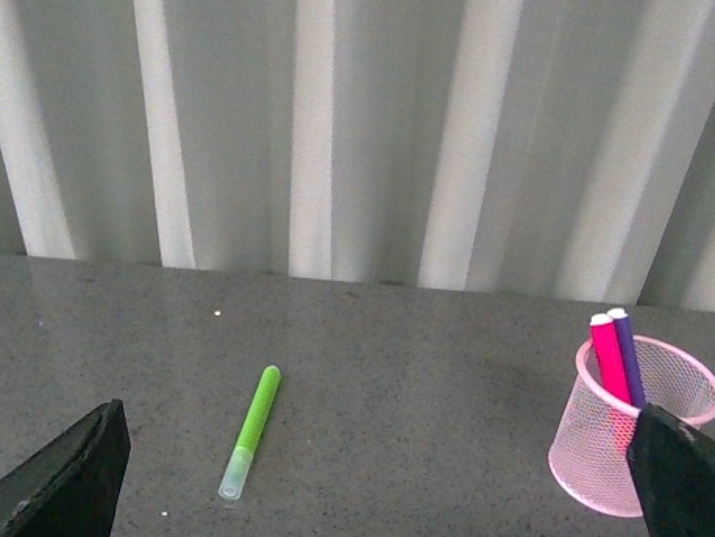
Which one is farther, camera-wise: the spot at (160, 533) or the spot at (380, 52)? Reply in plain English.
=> The spot at (380, 52), I'd say.
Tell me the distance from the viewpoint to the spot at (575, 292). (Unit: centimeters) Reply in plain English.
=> Around 71.6 cm.
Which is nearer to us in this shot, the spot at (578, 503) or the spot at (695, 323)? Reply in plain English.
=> The spot at (578, 503) is closer.
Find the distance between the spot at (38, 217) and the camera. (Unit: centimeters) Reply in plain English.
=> It's about 66.3 cm away.
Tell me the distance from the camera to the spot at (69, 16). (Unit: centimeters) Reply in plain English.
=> About 58.7 cm.
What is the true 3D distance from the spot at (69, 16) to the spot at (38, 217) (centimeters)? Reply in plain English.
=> approx 21.4 cm
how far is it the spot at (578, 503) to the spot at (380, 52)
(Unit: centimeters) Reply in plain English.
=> 41.2 cm
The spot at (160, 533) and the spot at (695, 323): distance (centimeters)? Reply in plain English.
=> Roughly 56.9 cm in a straight line.
